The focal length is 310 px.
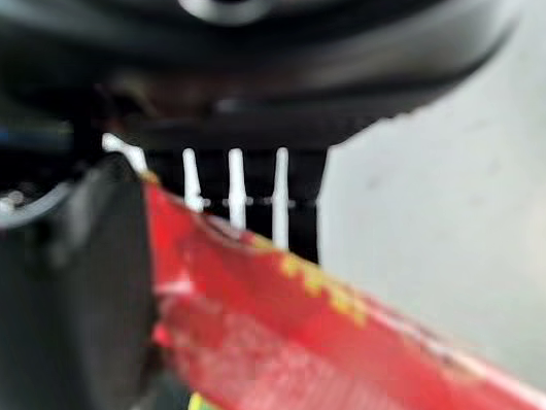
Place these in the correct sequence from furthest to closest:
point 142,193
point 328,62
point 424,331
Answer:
1. point 424,331
2. point 142,193
3. point 328,62

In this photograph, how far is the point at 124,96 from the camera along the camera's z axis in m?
0.053

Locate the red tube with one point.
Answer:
(338,365)

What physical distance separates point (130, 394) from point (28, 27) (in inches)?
2.84

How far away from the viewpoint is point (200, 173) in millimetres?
100

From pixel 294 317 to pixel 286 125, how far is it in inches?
1.95

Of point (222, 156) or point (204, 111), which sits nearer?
point (204, 111)

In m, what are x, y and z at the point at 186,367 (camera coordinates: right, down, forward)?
(-0.022, 0.041, 0.077)

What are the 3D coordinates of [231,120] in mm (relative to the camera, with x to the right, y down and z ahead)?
(-8, -17, 62)

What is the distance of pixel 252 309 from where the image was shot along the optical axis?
0.264 ft

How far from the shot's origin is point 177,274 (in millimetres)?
79

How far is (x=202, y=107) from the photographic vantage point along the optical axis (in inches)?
2.26

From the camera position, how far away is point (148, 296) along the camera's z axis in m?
0.075

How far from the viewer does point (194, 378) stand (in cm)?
7.7

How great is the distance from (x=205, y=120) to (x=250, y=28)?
0.85 inches

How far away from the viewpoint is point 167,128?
0.221 ft

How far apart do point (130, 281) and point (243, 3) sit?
58mm

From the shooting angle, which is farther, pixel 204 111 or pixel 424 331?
pixel 424 331
